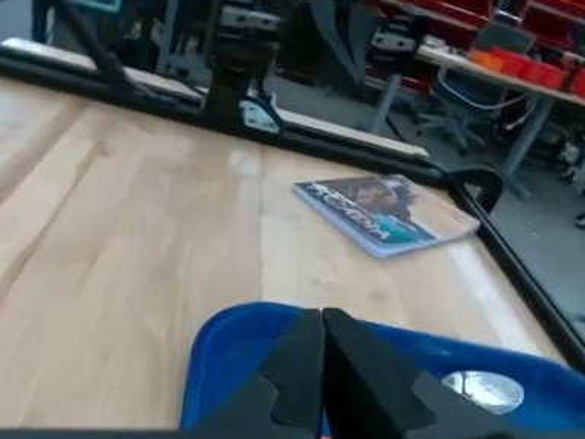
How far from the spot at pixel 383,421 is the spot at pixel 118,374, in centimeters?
28
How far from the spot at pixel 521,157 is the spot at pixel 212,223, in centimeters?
379
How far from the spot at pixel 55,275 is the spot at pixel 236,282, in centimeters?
14
